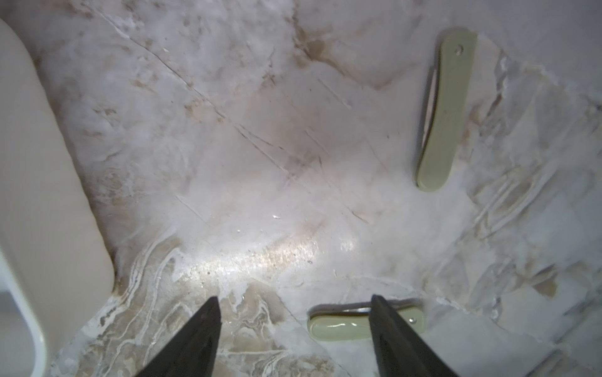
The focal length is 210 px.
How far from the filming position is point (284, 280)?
0.182m

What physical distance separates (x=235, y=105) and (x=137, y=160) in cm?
8.7

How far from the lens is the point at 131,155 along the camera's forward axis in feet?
0.533

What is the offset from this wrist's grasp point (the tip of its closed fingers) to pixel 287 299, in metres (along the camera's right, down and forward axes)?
(-0.009, 0.041, 0.091)

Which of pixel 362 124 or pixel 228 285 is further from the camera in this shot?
pixel 228 285

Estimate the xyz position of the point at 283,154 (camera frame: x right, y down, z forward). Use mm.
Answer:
(-10, -23, 161)

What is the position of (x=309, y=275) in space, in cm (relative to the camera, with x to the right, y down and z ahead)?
(1.0, 7.0, 18.1)

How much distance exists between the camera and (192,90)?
15.3cm

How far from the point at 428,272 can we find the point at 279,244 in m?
0.128

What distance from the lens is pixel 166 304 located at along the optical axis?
0.617 ft

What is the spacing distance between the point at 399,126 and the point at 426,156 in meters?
0.028

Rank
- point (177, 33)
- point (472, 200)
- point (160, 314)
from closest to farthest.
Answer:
point (177, 33), point (472, 200), point (160, 314)

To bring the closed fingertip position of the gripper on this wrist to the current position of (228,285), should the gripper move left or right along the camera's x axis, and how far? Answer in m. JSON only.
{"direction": "left", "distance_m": 0.060}

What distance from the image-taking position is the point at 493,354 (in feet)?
0.635

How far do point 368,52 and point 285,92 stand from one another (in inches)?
2.46

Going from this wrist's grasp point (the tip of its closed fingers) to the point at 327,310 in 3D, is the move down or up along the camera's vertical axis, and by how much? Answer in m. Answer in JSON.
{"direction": "down", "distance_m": 0.051}

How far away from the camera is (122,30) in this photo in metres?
0.146

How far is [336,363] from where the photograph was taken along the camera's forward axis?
0.651 feet

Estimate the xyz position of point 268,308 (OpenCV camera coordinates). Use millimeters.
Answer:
(-25, 100, 188)

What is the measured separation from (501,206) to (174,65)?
0.875 ft

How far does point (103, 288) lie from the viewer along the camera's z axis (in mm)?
165

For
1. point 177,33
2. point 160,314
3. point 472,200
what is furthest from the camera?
point 160,314

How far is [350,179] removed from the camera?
164 millimetres

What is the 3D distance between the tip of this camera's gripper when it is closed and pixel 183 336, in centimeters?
4.6

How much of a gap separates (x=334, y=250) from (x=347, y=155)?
7.3cm

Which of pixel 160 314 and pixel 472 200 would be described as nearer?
pixel 472 200

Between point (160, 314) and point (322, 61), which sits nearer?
point (322, 61)
